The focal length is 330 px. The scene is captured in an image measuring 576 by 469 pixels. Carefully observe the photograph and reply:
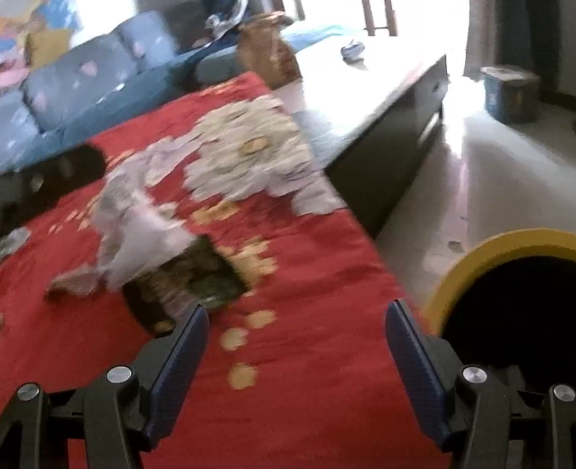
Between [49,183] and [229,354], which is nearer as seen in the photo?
[49,183]

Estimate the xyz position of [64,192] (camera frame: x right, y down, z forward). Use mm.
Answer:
(-93, -17, 116)

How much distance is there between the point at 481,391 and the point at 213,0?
2.948 m

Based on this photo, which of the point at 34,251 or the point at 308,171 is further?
the point at 34,251

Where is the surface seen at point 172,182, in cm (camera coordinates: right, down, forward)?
(-13.7, -6.1, 37.7)

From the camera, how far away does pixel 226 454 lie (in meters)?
0.144

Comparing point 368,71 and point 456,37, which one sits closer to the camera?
point 368,71

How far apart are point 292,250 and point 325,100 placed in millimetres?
731

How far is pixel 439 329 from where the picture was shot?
0.233 metres

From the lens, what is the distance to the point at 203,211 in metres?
0.321

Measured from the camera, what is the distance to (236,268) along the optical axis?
23.2 cm

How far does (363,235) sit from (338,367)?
0.107m

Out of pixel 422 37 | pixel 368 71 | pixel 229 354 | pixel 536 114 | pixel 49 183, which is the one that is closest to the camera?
pixel 49 183

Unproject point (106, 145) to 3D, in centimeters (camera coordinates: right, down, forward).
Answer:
(-37.1, -17.9, 59.3)

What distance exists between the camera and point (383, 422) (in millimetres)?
138

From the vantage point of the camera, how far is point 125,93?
1.890 metres

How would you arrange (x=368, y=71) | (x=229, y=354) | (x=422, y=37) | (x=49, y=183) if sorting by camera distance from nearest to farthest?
(x=49, y=183) < (x=229, y=354) < (x=368, y=71) < (x=422, y=37)

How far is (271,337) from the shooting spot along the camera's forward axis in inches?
7.69

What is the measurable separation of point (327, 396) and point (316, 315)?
5.5 centimetres

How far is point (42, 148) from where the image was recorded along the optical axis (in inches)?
63.13

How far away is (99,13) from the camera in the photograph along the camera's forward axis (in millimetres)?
2181

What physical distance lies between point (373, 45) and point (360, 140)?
2.931 ft

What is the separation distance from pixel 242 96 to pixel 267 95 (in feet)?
0.199
